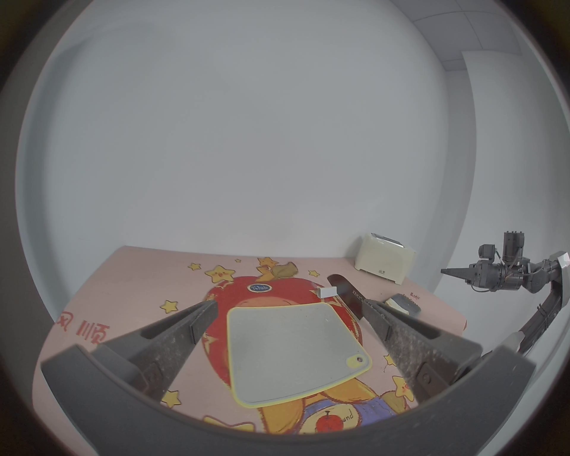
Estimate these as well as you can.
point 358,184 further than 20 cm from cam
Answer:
yes
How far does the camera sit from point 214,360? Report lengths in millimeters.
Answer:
~181 mm
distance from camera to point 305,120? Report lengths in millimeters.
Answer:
~436 mm
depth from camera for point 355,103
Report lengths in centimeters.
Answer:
~39.4 cm
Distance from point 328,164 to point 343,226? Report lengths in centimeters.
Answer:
~19.9 cm
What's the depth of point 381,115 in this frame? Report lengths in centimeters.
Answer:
~38.5 cm
